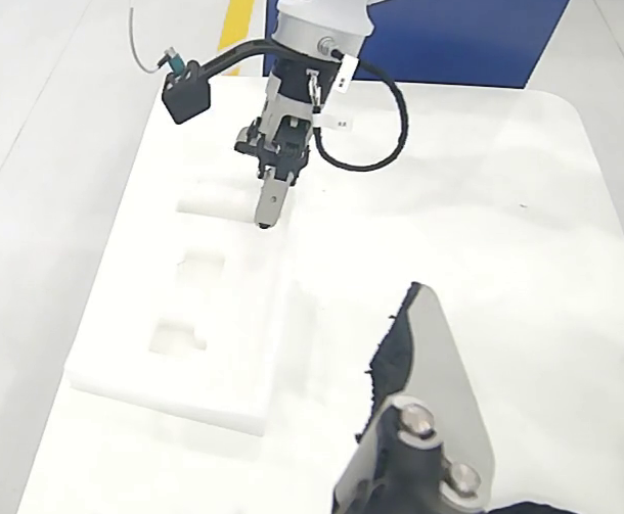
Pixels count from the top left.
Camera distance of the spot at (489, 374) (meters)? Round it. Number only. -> 0.54
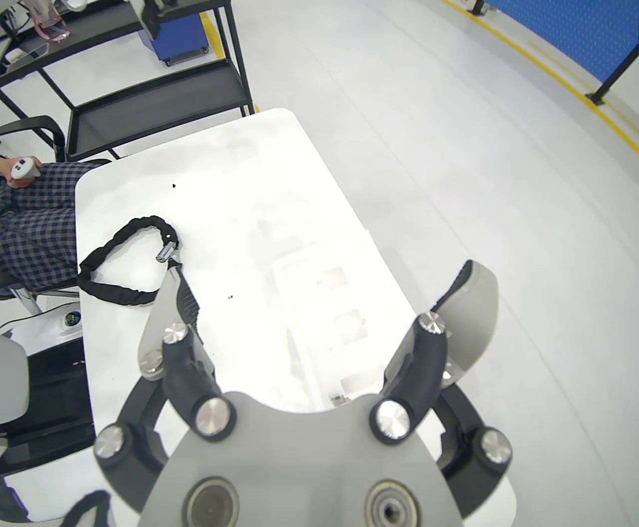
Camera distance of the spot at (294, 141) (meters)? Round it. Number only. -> 0.61
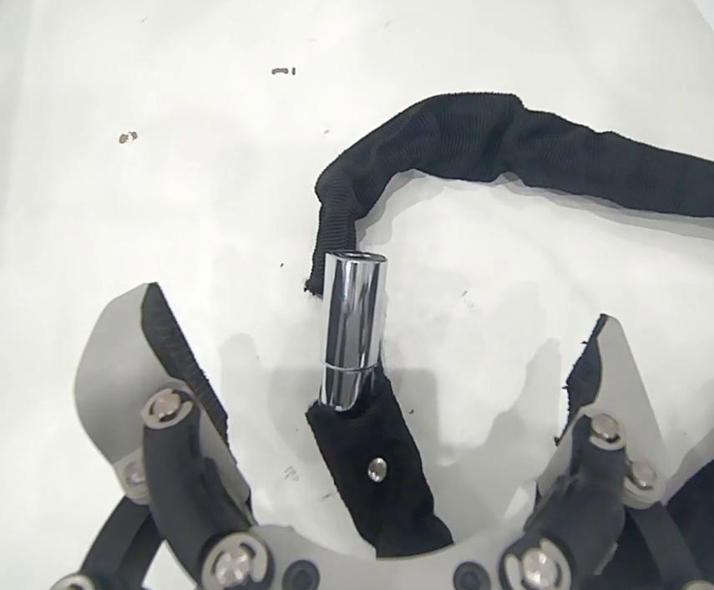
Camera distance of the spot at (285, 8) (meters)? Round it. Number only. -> 0.21
